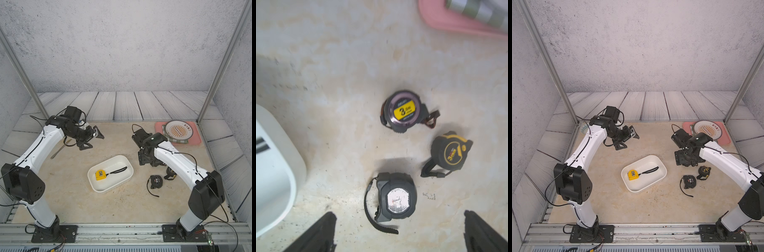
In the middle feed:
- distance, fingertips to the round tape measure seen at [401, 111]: 141 mm
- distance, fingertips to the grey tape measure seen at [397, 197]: 130 mm
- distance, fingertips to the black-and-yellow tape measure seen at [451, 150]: 169 mm
